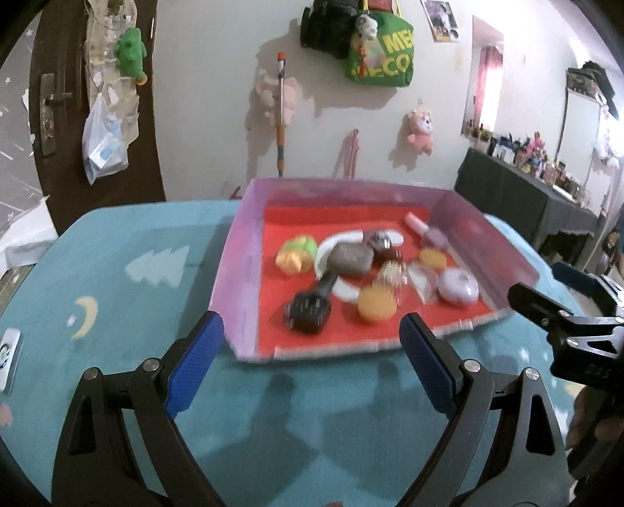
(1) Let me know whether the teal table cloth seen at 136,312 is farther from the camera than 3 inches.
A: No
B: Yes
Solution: B: Yes
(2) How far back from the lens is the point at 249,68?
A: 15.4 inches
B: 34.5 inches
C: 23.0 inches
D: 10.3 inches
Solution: B: 34.5 inches
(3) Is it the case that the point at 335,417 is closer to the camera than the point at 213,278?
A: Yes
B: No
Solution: A: Yes
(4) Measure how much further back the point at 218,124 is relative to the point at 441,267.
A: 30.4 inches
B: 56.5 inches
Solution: A: 30.4 inches
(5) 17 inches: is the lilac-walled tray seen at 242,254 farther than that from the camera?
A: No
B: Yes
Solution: A: No
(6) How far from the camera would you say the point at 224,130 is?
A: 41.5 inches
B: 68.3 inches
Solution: A: 41.5 inches
